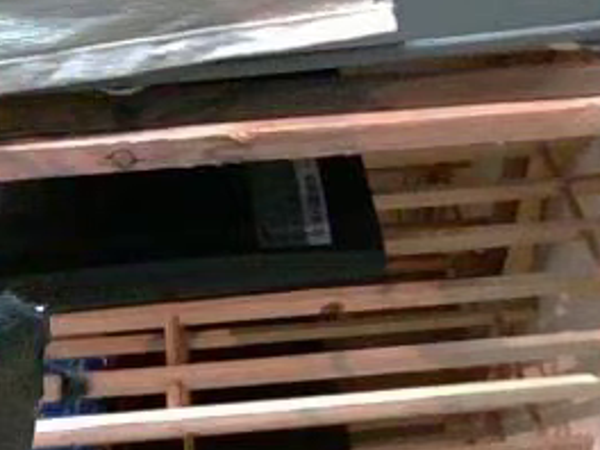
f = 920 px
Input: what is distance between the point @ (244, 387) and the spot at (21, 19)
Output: Best guess: 28.7 cm.
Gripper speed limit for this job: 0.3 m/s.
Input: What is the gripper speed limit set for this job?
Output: The gripper speed limit is 0.3 m/s.
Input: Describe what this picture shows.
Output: A black object with a pale label lies among several long, light-brown slats, with a shiny silvery surface at the top left.
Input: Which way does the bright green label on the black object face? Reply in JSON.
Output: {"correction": "The label on the black object is not bright green; it looks grey and whitish.", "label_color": "grey and whitish"}
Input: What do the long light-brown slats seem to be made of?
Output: They seem to be made of wood.
